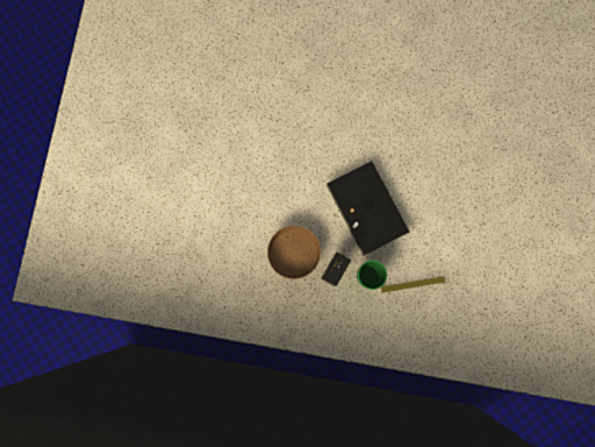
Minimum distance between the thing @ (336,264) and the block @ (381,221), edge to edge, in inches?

1.4 inches.

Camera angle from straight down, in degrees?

7°.

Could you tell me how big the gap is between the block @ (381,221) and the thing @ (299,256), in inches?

2.9 inches.

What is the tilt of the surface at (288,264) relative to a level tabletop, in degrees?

0°.

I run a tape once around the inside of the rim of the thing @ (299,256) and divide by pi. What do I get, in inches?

4.2 inches.

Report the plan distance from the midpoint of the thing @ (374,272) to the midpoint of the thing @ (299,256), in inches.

6.3 inches.

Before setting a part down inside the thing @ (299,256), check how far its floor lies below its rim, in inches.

1.5 inches.

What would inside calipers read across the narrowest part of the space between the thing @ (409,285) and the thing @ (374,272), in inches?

0.5 inches.

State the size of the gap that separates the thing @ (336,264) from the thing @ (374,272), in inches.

0.9 inches.

